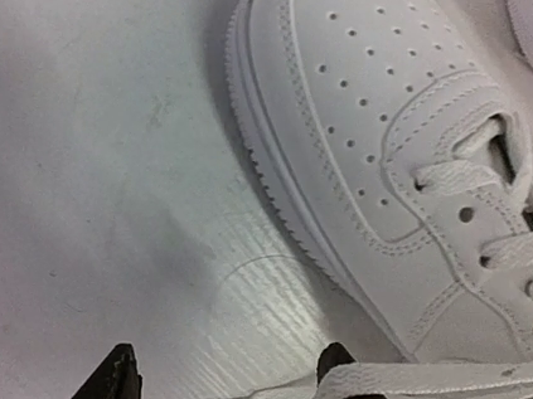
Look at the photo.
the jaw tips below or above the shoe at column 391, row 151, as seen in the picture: Below
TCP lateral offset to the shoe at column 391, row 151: Right: 41 mm
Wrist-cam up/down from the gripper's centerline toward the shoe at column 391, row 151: Up
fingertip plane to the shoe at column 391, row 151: 34 mm
